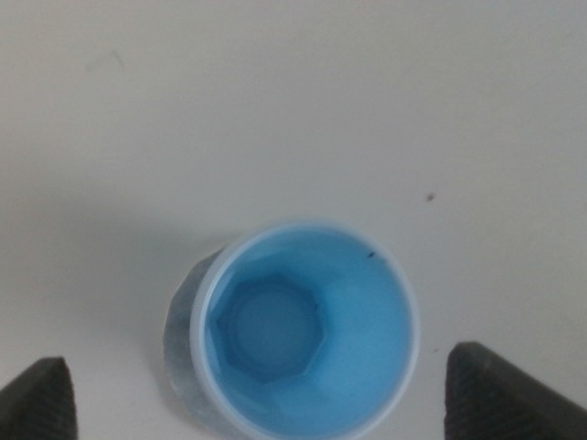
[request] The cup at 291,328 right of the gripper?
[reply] yep
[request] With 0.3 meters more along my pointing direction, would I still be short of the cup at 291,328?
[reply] nope
